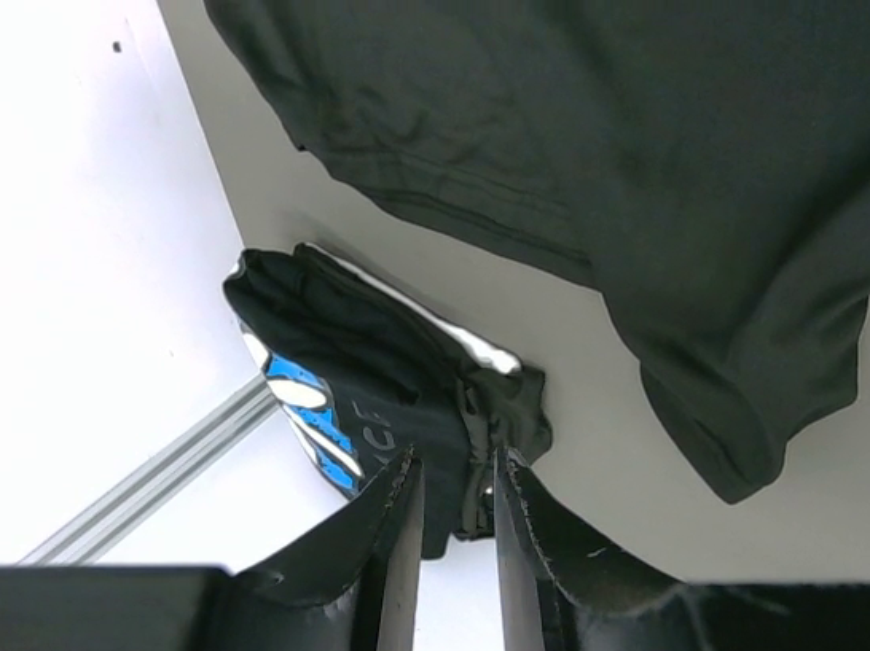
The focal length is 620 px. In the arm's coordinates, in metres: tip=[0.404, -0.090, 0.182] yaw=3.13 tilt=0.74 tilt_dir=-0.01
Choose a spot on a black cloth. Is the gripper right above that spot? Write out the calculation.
Black cloth: pixel (728, 166)
Where the gripper would land: (751, 187)
Error right in the image ≈ -0.010 m
Error up in the image ≈ 0.004 m
Image right, in the arm's axes = (cos(yaw), sin(yaw)) = (cos(3.13), sin(3.13)) = (-1.000, 0.012)
Image up, in the arm's axes = (-sin(yaw), cos(yaw)) = (-0.012, -1.000)
Move = error right × image right + error up × image up = -0.010 × (-1.000, 0.012) + 0.004 × (-0.012, -1.000) = (0.010, -0.004) m
New position = tip + move = (0.404, -0.090) + (0.010, -0.004) = (0.414, -0.094) m
Distance to move = √(0.010² + (-0.004)²) = 0.011 m
Lined up (within 0.02 m)? 0.011 < 0.02, so yes
